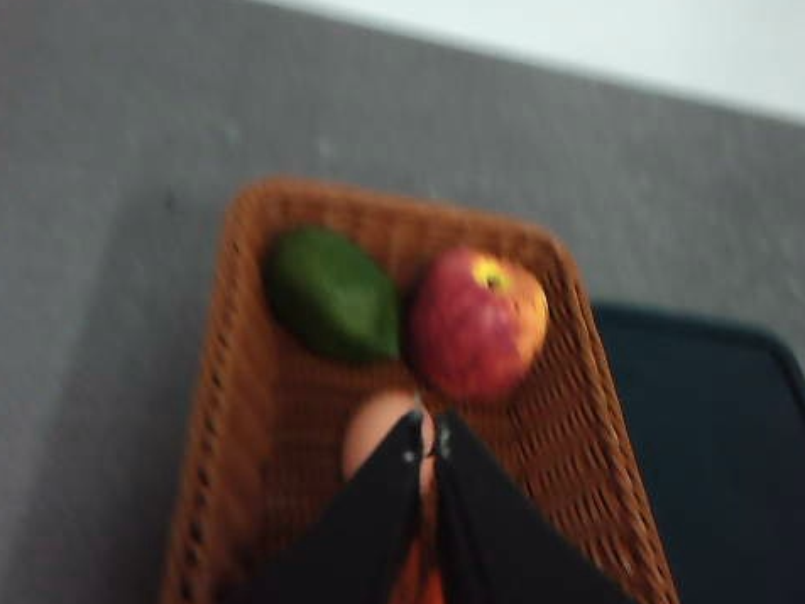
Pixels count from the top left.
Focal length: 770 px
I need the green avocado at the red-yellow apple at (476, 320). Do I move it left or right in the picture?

Right

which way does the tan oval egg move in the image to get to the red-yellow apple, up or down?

Up

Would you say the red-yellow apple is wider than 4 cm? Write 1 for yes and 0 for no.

1

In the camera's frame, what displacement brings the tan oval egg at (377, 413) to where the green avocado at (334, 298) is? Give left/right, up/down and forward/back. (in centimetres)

2.3 cm to the left / 5.1 cm up / 2.5 cm forward

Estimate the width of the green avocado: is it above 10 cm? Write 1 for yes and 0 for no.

0

